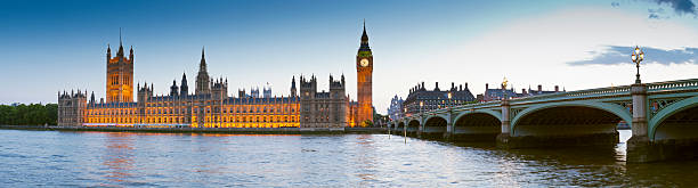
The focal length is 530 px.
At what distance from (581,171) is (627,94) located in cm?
547

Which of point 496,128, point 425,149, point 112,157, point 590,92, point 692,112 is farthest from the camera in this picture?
point 496,128

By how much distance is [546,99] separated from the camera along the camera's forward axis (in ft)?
131

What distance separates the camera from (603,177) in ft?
92.8

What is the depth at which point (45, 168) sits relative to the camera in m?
36.8

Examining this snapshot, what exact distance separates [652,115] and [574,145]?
950 inches

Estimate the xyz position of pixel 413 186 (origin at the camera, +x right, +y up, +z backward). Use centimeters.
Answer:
(322, -462, -2650)

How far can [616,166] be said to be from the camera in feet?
108

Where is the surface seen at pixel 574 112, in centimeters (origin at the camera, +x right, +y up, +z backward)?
(1853, -150, -4356)

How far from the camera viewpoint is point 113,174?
105 feet

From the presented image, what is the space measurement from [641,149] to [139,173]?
30.0 metres

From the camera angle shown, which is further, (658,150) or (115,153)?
(115,153)

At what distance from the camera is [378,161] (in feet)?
136

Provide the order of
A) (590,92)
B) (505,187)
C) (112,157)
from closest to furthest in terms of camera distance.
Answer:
(505,187), (590,92), (112,157)

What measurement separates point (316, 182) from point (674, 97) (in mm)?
19680

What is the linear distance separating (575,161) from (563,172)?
7.59 m

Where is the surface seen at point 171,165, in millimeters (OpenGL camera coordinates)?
(-12840, -5202, -38344)

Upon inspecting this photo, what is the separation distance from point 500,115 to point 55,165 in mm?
37183

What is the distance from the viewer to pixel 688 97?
27.6 m

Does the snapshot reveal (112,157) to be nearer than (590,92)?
No

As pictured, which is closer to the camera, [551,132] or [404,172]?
[404,172]

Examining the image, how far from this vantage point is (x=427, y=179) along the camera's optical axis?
29.1m

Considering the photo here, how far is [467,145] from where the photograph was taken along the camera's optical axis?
196ft
